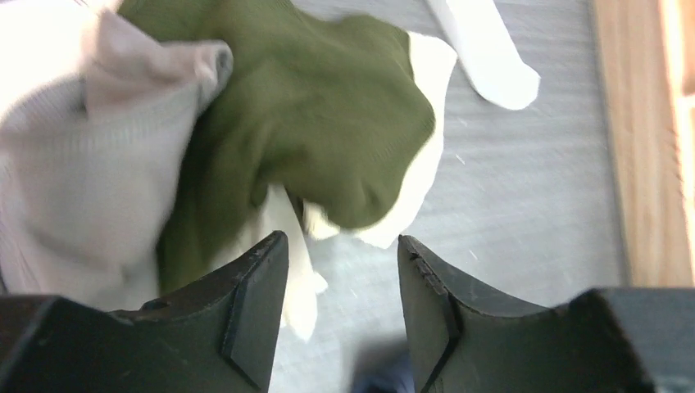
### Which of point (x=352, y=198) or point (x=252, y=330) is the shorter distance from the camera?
point (x=252, y=330)

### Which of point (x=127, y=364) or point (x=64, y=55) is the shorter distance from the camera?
point (x=127, y=364)

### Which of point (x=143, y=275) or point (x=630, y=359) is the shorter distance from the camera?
point (x=630, y=359)

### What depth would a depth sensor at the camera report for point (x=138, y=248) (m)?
0.13

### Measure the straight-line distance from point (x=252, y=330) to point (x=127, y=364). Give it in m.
0.05

